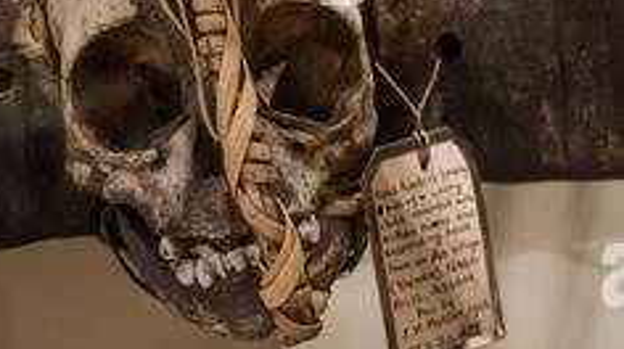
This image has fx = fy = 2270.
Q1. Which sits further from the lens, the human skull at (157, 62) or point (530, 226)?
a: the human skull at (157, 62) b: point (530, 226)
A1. b

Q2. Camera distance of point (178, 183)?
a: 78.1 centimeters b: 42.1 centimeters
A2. a

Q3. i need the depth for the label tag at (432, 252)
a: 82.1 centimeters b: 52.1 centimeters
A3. a

